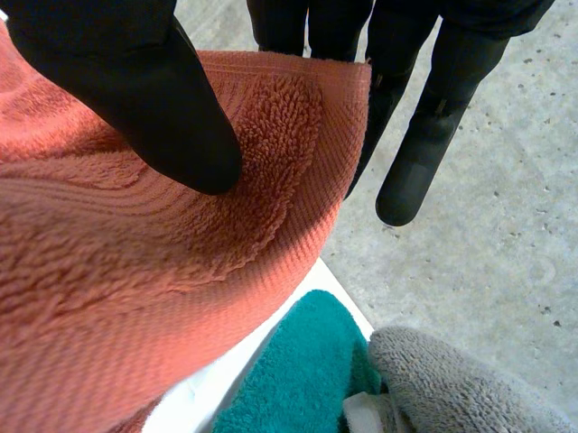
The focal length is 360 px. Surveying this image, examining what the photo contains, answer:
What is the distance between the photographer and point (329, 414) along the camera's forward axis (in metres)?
0.201

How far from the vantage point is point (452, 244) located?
1.615ft

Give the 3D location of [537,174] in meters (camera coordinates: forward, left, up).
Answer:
(0.453, -0.324, 0.050)

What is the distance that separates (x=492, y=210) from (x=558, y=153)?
4.02 inches

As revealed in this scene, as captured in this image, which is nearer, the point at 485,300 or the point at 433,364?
the point at 433,364

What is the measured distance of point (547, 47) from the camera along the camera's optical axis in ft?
1.416

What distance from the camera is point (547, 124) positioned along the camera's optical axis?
44.3 centimetres

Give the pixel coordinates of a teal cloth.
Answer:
(289, 373)

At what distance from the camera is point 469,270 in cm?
49.1

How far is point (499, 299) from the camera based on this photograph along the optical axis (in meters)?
0.486

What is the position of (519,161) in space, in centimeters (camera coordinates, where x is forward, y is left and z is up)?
(45.6, -30.3, 6.8)

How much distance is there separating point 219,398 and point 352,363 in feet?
0.370

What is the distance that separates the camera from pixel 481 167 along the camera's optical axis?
18.47 inches

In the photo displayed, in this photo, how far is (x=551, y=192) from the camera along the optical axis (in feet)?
1.481

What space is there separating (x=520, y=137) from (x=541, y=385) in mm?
341

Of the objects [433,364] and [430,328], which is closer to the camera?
[433,364]

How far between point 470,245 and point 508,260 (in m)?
0.050
